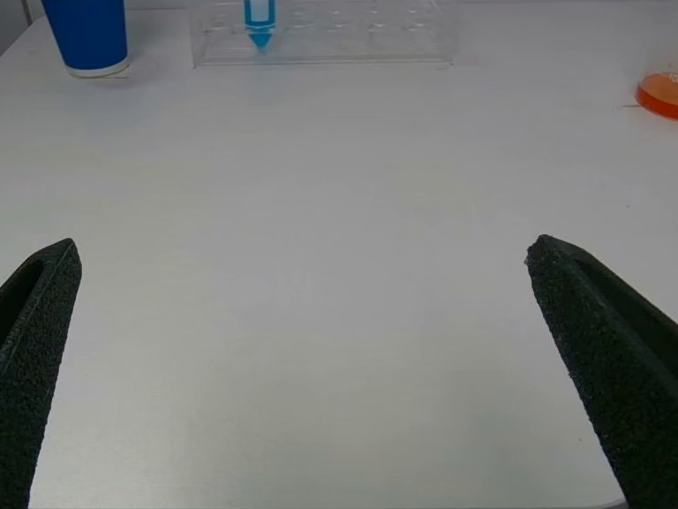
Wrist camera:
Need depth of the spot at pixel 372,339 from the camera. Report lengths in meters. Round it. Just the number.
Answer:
0.27
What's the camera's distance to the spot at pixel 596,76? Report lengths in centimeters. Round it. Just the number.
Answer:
52
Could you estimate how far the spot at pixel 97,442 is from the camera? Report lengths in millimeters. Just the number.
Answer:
222
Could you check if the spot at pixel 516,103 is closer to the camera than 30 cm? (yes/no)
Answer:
No.
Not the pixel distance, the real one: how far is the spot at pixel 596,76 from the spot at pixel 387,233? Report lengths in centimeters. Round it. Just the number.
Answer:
30
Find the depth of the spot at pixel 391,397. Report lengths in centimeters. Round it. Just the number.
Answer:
25
